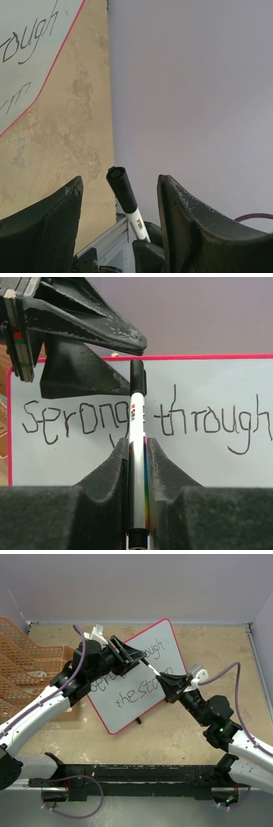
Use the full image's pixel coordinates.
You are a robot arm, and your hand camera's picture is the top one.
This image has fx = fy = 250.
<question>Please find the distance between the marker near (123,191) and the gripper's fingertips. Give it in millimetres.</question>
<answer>7</answer>
